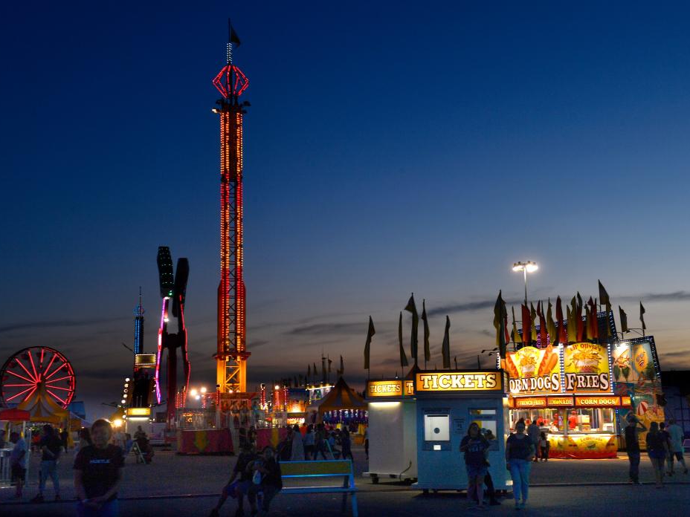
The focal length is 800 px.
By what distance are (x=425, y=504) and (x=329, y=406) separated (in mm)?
22222

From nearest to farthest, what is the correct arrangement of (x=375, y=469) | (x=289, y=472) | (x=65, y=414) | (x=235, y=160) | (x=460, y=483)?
(x=289, y=472)
(x=460, y=483)
(x=375, y=469)
(x=65, y=414)
(x=235, y=160)

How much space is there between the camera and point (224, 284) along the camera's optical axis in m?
64.6

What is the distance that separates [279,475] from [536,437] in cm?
1391

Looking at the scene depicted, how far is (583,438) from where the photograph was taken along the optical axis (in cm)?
3239

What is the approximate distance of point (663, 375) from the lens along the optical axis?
62.0 m

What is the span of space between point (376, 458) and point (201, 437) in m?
22.7

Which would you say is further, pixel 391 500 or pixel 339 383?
pixel 339 383

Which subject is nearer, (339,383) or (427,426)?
(427,426)

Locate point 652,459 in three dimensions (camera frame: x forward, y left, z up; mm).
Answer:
(18565, -7096, -4642)

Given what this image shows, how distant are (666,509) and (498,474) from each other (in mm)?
4105

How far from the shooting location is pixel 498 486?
17666mm

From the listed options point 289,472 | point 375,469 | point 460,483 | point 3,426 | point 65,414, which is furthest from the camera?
point 3,426

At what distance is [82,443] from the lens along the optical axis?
1581cm

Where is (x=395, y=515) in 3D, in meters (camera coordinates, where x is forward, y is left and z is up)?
(14.22, -0.90, -4.55)

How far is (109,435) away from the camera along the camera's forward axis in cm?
803

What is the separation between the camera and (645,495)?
668 inches

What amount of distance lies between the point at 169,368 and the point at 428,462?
6210cm

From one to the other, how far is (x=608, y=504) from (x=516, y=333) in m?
29.3

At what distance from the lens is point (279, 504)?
1628cm

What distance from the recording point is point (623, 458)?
3223cm

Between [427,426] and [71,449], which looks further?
[71,449]

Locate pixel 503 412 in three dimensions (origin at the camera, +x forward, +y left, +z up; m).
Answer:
(18.26, -3.60, -3.50)
